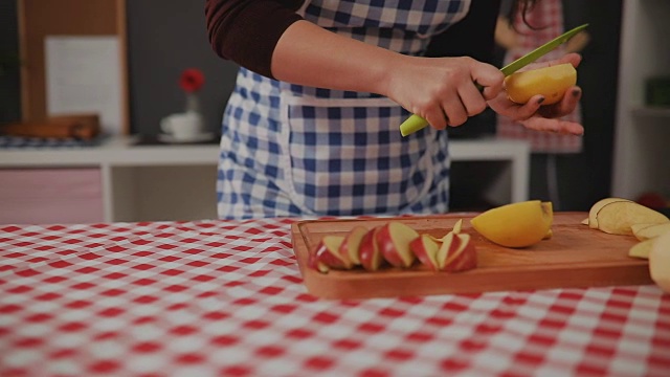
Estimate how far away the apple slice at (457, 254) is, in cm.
79.2
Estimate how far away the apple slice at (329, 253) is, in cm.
79.1
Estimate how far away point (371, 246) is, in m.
0.789
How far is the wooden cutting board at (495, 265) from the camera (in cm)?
80.0
